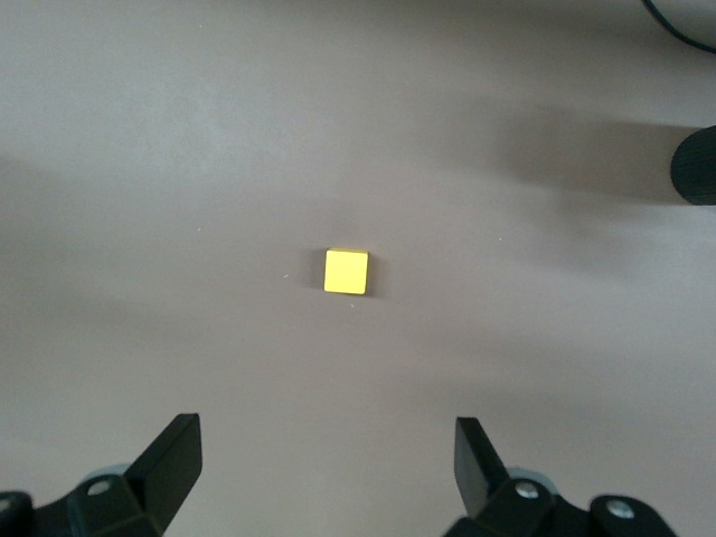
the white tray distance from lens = white tray not visible
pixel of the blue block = not in the image
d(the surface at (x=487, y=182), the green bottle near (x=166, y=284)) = not in this picture
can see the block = yes
